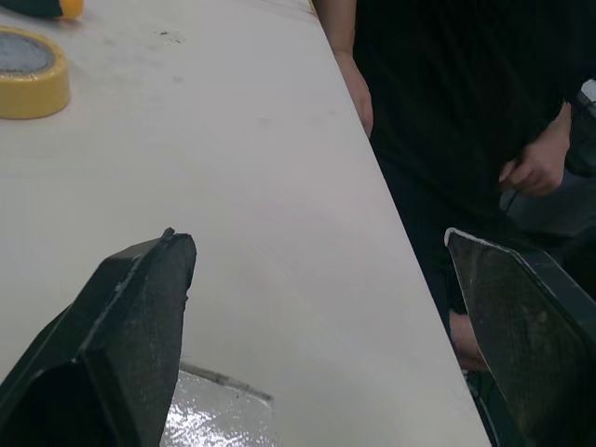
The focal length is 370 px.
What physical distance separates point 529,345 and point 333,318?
0.077 m

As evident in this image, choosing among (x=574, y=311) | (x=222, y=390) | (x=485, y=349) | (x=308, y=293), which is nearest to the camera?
(x=574, y=311)

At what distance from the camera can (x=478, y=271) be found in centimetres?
8.7

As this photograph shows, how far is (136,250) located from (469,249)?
0.080 m

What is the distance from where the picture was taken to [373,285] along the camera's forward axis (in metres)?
0.157

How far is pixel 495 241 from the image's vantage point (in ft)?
0.273

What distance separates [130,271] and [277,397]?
67 millimetres

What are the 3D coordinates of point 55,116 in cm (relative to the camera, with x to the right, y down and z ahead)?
(-11.0, -5.0, 16.6)

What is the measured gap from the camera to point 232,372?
109 mm

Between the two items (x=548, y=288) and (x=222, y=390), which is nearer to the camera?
(x=548, y=288)

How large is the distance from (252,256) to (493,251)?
8.7 cm

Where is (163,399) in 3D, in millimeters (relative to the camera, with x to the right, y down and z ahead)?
(-28, 36, 76)

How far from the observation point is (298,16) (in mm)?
336

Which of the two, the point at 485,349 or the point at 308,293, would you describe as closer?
the point at 485,349

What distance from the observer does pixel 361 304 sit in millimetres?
147

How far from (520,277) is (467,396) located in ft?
0.324

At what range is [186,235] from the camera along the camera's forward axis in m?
0.097

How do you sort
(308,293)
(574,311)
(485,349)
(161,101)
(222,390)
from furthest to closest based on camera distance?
(161,101), (308,293), (222,390), (485,349), (574,311)

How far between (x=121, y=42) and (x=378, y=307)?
0.216 metres

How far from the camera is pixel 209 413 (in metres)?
0.108

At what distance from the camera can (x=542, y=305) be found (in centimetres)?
6.4

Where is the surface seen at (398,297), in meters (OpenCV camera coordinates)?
(0.043, 0.031, 0.156)
